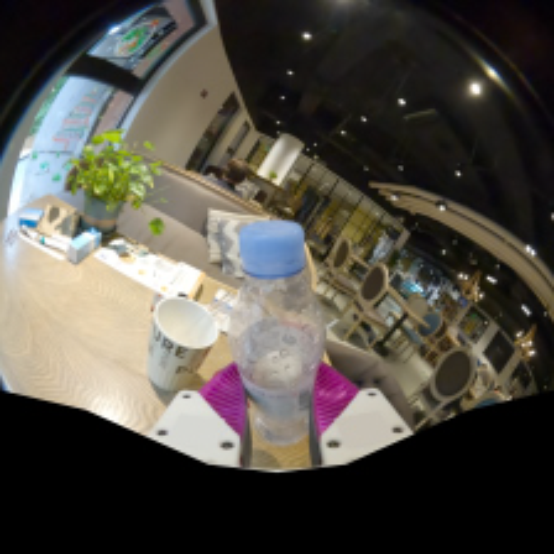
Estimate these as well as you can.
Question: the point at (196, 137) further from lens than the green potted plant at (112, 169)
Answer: yes

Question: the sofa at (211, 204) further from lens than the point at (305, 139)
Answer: no

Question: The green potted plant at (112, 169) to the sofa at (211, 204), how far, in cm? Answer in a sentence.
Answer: The sofa at (211, 204) lies at a distance from the green potted plant at (112, 169) of about 103.0 centimetres.

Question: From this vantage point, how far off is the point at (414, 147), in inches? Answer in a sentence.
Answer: From where the picture was taken, the point at (414, 147) is about 101.0 inches away.

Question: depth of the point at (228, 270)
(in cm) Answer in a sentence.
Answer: Looking through the camera, the point at (228, 270) is about 119.9 centimetres away.

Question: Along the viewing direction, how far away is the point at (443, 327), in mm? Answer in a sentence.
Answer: From the viewpoint of this photo, the point at (443, 327) is 3257 millimetres away.

